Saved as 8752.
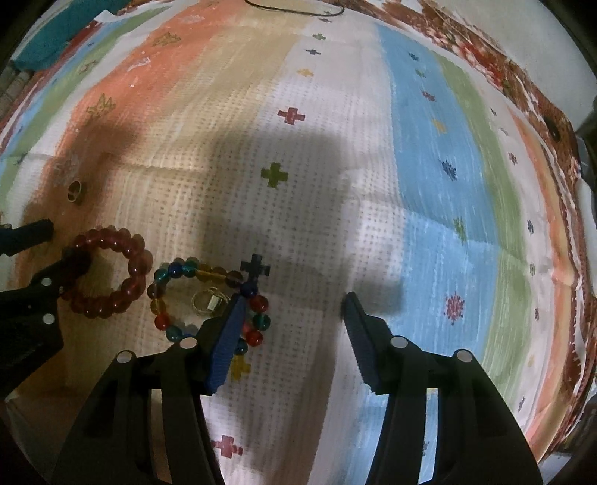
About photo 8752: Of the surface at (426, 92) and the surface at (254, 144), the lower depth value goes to the surface at (254, 144).
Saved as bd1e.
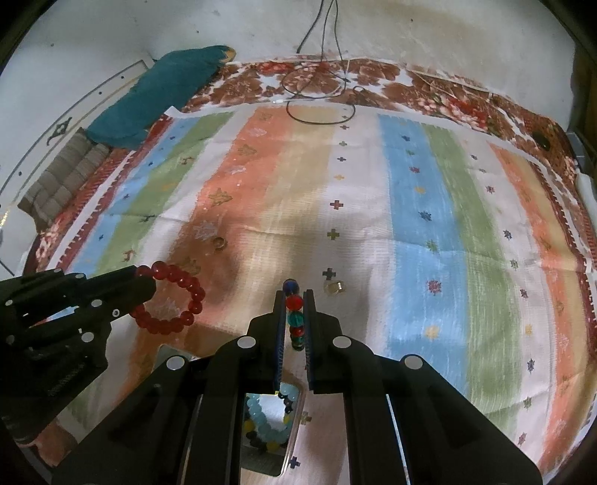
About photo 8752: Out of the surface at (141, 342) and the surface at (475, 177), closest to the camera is the surface at (141, 342).
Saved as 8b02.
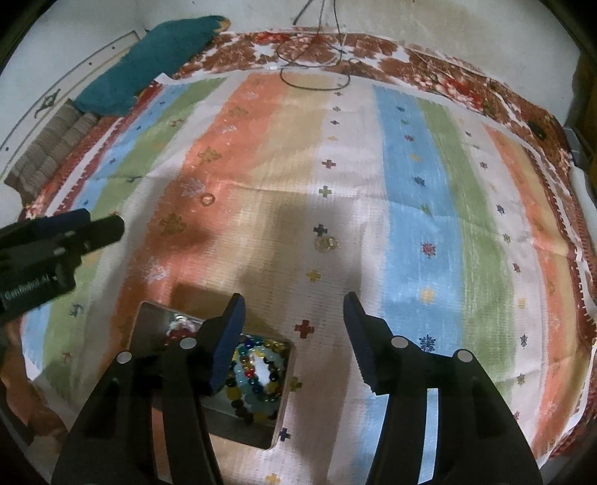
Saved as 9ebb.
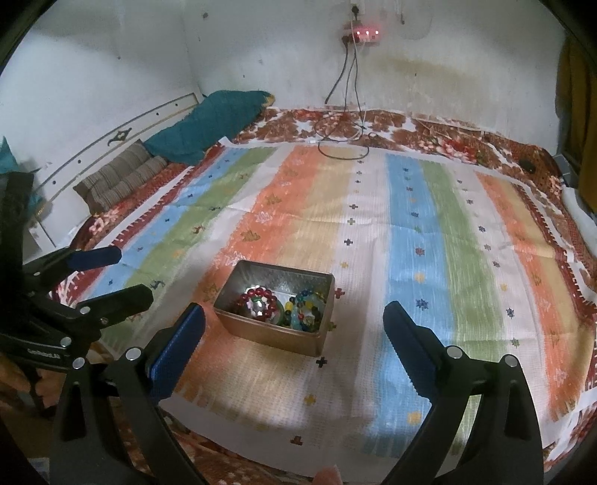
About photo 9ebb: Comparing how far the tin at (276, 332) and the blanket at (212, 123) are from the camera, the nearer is the tin.
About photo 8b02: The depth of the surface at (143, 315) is 17 centimeters.
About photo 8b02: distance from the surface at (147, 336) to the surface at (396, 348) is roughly 21 centimeters
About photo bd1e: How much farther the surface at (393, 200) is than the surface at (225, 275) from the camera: 4 centimeters.
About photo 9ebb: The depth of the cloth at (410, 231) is 42 centimeters.
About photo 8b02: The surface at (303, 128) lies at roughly 36 centimeters from the camera.
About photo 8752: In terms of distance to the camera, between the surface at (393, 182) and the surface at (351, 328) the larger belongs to the surface at (393, 182).
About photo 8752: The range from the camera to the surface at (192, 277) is 12 centimeters.
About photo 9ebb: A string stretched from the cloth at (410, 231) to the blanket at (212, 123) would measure 88 centimeters.
